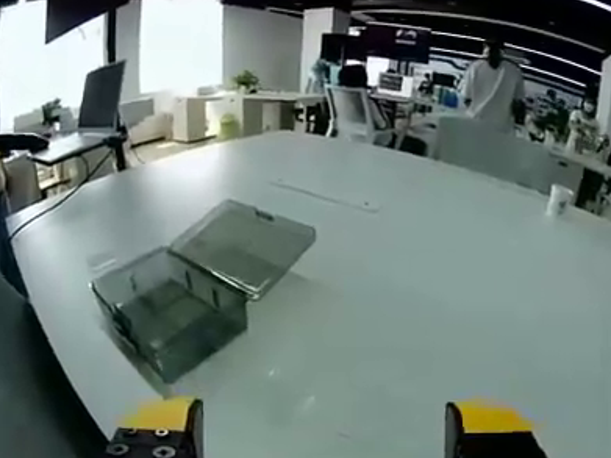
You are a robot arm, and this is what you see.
What depth does the camera see the spot at (x=455, y=386) at? Tell me briefly. Answer: Depth: 26.7 centimetres.
What depth does the camera see the spot at (x=191, y=375) at? Tell me briefly. Answer: Depth: 27.3 centimetres.
What depth does the camera see the spot at (x=205, y=260) at? Tell me briefly. Answer: Depth: 38.5 centimetres.
